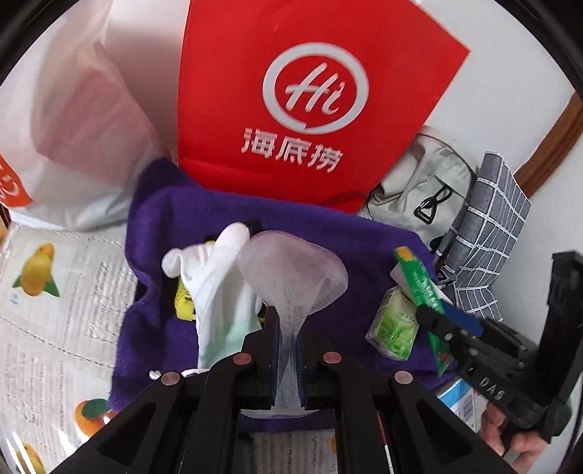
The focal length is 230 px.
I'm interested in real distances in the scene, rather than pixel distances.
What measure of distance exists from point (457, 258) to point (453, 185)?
9.7 cm

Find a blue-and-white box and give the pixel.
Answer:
[459, 405]

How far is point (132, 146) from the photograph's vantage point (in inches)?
6.43

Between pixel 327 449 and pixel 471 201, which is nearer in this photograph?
pixel 327 449

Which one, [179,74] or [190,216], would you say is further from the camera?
[190,216]

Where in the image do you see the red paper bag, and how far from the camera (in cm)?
(303, 92), 16.0 cm

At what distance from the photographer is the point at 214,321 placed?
121 mm

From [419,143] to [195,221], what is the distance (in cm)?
27.6

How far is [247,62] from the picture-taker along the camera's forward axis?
13.6 cm

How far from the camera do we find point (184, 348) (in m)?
0.16

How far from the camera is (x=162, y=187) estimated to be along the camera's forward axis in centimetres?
20.3

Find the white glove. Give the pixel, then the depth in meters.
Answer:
(217,294), 0.127 meters

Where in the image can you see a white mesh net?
(292, 272)

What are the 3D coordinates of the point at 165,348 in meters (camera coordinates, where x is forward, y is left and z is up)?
(0.150, 0.102, -0.088)

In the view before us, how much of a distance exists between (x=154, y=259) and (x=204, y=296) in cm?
7.5

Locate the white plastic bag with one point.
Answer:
(63, 118)

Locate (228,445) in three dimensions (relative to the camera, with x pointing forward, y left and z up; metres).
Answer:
(0.037, 0.015, -0.050)

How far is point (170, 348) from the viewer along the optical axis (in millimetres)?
153

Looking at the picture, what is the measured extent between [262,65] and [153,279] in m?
0.19

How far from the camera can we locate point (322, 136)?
0.646 ft

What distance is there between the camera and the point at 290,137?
19.7 centimetres

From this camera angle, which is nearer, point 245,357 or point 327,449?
point 245,357

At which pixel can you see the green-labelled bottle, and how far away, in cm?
(391, 326), 21.2 cm
